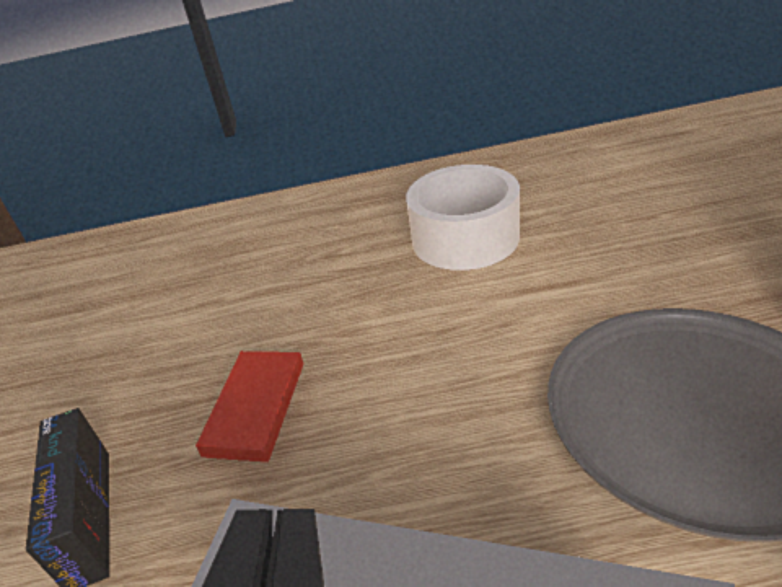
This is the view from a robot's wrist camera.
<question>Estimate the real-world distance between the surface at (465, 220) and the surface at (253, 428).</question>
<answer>0.227 m</answer>
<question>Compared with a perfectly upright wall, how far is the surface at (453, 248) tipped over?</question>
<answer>0 degrees</answer>
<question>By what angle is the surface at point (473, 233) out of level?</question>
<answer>90 degrees</answer>
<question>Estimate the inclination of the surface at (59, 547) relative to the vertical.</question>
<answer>1 degree</answer>
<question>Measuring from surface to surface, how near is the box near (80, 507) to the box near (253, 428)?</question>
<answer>0.061 m</answer>
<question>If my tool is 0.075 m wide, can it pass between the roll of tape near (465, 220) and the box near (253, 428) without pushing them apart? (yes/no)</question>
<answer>yes</answer>
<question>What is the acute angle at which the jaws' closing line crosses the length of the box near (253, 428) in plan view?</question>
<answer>76 degrees</answer>
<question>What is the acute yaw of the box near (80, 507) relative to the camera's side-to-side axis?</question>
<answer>68 degrees</answer>
